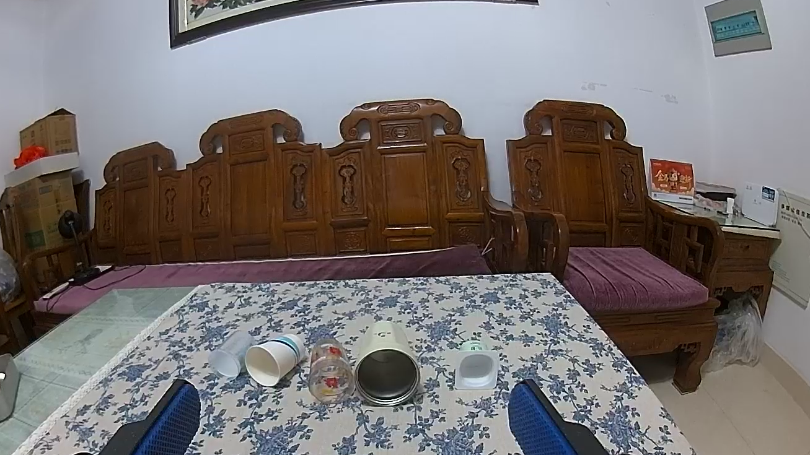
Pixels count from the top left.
Question: Any idea how wide the small cup at (271,359) is (centimetres)? Answer in a sentence.
Answer: The small cup at (271,359) measures 6.2 cm across.

Question: Estimate the physical length of the small cup at (271,359) from the picture. Answer in centimetres. Answer in a sentence.
Answer: At full length, the small cup at (271,359) measures close to 10.3 cm.

Question: Guess how far the small cup at (271,359) is from the lens. Answer in centimetres. Answer in a sentence.
Answer: The camera is separated from the small cup at (271,359) by 57.1 cm.

